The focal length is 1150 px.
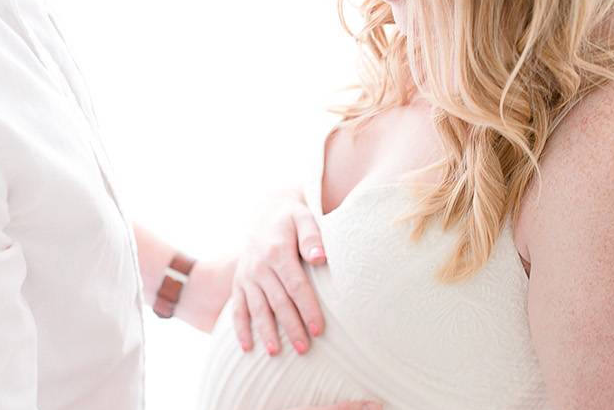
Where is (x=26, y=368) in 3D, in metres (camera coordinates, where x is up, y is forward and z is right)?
(-0.14, 0.94, -0.23)

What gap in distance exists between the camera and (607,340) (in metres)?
1.08

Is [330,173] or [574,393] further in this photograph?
[330,173]

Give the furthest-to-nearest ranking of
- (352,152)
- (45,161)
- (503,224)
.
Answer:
(352,152) > (503,224) > (45,161)

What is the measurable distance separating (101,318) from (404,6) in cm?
45

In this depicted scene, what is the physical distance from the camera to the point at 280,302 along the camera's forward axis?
132 cm

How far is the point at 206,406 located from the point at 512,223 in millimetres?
464

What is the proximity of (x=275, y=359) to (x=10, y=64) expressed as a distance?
51cm

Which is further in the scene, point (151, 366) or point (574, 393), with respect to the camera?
point (151, 366)

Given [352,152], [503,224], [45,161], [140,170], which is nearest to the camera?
[45,161]

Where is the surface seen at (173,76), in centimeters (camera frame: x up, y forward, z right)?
(20, 178, -21)

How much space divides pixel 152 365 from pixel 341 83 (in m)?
0.61

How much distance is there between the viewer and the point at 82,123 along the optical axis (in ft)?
3.50

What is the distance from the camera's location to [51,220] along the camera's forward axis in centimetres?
100

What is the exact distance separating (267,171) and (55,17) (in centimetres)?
70

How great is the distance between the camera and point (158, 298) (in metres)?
1.56

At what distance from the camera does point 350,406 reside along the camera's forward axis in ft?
4.08

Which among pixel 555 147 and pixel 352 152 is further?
pixel 352 152

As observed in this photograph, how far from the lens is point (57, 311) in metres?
1.06

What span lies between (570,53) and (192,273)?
64 cm

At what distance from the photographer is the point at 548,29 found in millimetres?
1126

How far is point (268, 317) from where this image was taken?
1335 mm

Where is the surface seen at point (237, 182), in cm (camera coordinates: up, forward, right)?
(4, 188, -11)
